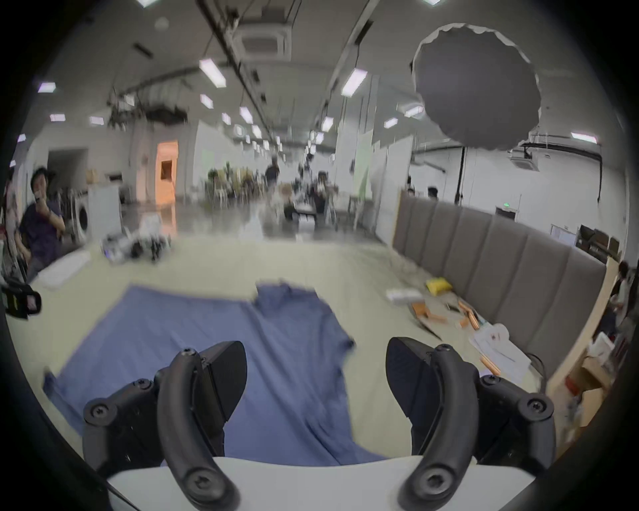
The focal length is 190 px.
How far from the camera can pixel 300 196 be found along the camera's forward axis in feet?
13.11

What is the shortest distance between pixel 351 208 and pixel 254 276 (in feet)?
15.23

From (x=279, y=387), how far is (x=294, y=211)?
3821 millimetres

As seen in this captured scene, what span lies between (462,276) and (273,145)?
7.34 meters

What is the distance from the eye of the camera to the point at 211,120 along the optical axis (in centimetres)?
508.9

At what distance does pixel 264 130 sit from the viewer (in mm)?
5859

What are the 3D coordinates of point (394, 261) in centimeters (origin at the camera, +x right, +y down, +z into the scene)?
(38.5, 2.7, 92.6)

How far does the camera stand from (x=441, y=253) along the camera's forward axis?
73.2 centimetres

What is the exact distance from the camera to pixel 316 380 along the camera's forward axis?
29.6cm

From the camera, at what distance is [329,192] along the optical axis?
13.239 feet

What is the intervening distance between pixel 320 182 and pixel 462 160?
3.24 meters

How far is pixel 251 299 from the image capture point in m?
0.50

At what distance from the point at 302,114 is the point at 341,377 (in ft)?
26.12

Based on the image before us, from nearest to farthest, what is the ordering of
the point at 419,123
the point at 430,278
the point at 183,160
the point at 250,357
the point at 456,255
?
the point at 250,357 → the point at 456,255 → the point at 430,278 → the point at 183,160 → the point at 419,123

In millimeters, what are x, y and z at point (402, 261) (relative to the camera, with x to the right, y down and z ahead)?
(429, 31, 926)

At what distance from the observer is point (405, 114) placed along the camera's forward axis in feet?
17.44

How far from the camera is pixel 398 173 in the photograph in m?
2.61

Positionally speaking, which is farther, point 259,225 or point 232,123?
point 232,123

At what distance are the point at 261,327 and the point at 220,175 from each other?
21.321 feet

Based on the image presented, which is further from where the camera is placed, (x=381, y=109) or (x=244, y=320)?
(x=381, y=109)

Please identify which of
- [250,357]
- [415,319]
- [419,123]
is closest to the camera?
[250,357]

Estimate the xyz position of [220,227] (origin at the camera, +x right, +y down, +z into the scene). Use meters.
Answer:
(-1.764, -0.503, 3.030)

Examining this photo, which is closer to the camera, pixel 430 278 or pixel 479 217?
pixel 479 217
